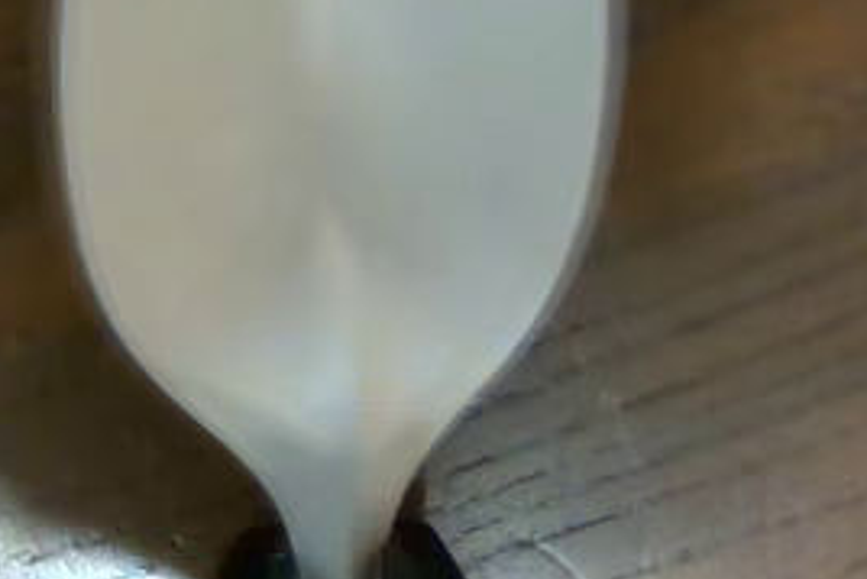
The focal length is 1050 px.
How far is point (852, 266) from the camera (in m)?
0.090
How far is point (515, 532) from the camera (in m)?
0.098
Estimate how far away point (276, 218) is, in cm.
8.4
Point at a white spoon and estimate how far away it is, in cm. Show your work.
Pixel: (338, 17)
Edge pixels: (79, 229), (580, 229)
Size in the image = 580 - 79 = 501 px
True size ~ 4.1 cm
Depth = focal length * true size / size in the image = 1050 * 4.1 / 501 = 8.6 cm
